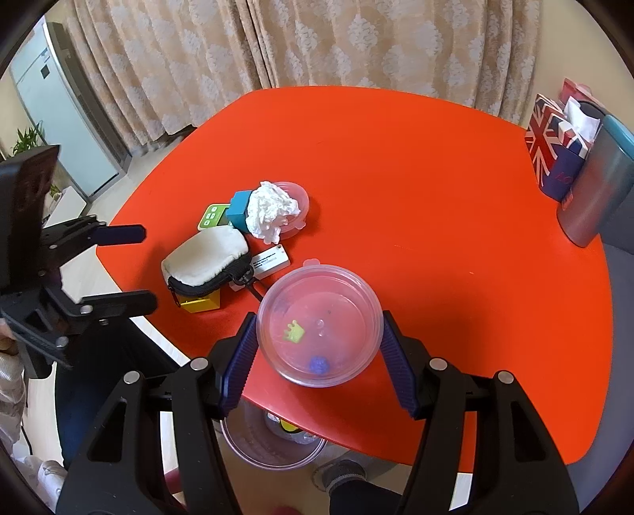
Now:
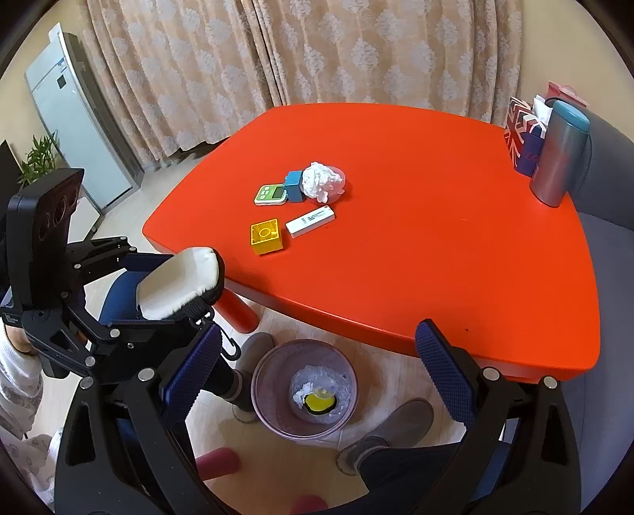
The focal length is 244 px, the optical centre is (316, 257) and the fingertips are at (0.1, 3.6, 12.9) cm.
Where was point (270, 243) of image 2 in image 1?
[200, 304]
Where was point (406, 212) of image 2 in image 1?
[393, 258]
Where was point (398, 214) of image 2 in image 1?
[380, 260]
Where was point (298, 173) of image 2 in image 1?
[246, 196]
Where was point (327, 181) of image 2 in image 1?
[276, 215]
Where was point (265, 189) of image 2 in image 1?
[211, 211]
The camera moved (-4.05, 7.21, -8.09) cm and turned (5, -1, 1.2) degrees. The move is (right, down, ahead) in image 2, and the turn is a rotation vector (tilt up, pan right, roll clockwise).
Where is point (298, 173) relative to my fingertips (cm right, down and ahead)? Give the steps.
Same point in image 1: (246, 196)
Lens distortion: small
Without the rotation = (246, 196) rotated by (-5, 1, -1.2) degrees = (251, 220)
Parallax in x = 251 - 298 = -47 px
Pixels from centre = 251 - 316 = -65 px
Depth = (focal length × move right - pixels from centre × move ahead) / parallax = (244 × (-4.05) - (-65) × (-8.09)) / (-47) = (-988.2 - 525.85) / (-47) = -1514.05 / (-47) = 32.2 cm
Right of the camera ≈ -2.5 cm
Down from the camera ≈ -11.5 cm
From the fingertips = (right, down, depth) - fingertips = (-2.5, -11.5, 32.2) - (0.1, 3.6, 12.9) = (-2.6, -15.1, 19.3) cm
Would the fingertips close on that exact spot? no
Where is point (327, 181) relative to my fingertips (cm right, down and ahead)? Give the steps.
Same point in image 1: (276, 215)
Lens distortion: small
Without the rotation = (276, 215) rotated by (-5, 1, -1.2) degrees = (280, 238)
Parallax in y = 238 - 181 = 57 px
Pixels from centre = 238 - 257 = -19 px
Depth = (focal length × move down - pixels from centre × move ahead) / parallax = (244 × 7.21 - (-19) × (-8.09)) / 57 = (1759.24 - 153.71) / 57 = 1605.53 / 57 = 28.2 cm
Right of the camera ≈ 1.2 cm
Down from the camera ≈ -9.0 cm
From the fingertips = (right, down, depth) - fingertips = (1.2, -9.0, 28.2) - (0.1, 3.6, 12.9) = (1.1, -12.6, 15.3) cm
Would the fingertips close on that exact spot? no
